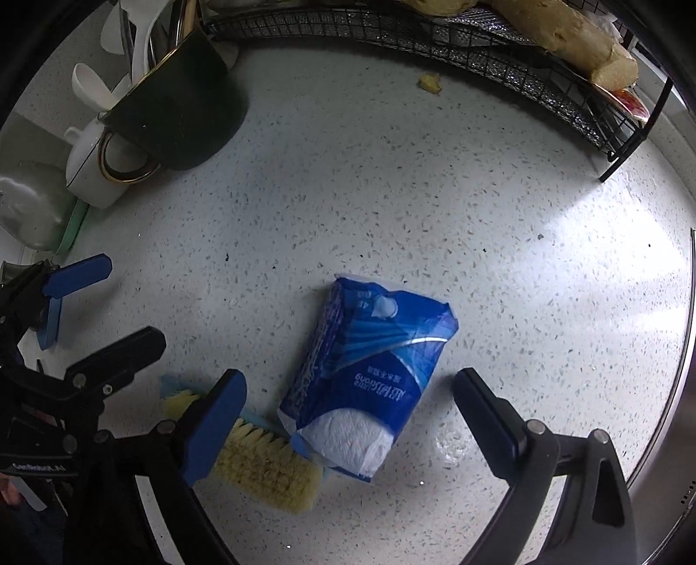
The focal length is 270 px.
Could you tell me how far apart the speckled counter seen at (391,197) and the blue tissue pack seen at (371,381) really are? Roughly 9cm.
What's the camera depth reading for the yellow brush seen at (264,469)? Roughly 10cm.
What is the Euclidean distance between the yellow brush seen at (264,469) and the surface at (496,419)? Roughly 10cm.
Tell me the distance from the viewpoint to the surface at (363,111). Roughly 14cm.
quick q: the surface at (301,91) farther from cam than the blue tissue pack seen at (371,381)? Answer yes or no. Yes.
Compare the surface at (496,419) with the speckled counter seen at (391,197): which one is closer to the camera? The surface at (496,419).
